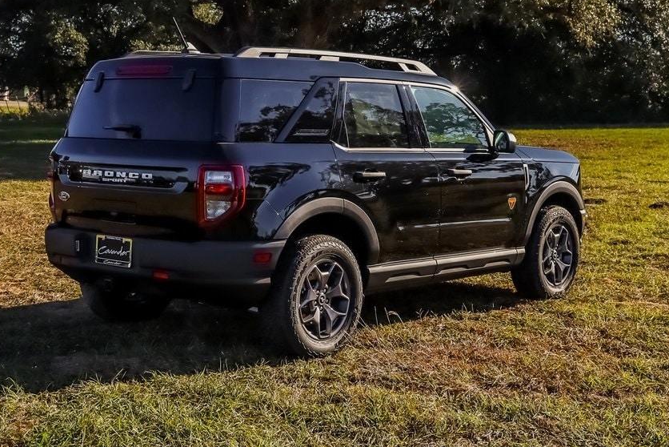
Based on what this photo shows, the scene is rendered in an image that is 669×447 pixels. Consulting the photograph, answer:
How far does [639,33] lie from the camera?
3616 centimetres

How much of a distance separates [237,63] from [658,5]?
76.7 feet

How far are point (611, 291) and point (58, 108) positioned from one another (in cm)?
3171

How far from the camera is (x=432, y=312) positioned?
734 centimetres

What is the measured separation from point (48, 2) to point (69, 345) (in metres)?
18.3

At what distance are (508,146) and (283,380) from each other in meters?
2.83

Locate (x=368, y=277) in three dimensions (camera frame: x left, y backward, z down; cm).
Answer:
(-22, -640, 35)

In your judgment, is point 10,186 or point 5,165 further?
point 5,165

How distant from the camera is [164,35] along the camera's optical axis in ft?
81.2

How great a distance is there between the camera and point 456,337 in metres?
6.50

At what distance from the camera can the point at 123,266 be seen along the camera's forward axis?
5855 mm

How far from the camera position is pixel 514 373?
5.63 m

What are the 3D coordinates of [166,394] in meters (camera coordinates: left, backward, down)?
(0.88, -5.15, 0.89)

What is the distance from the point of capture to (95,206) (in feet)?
19.9

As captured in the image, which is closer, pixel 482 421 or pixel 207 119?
pixel 482 421

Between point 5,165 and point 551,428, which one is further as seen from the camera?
point 5,165

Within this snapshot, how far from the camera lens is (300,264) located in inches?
229

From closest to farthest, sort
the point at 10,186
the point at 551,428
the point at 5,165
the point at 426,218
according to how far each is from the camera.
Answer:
the point at 551,428 → the point at 426,218 → the point at 10,186 → the point at 5,165

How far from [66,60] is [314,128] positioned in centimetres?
2517

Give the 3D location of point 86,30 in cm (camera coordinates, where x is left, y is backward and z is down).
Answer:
(620, -2445, -482)

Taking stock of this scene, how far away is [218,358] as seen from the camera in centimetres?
590

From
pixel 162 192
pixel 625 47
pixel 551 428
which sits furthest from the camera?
pixel 625 47

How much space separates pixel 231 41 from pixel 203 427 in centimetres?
2150
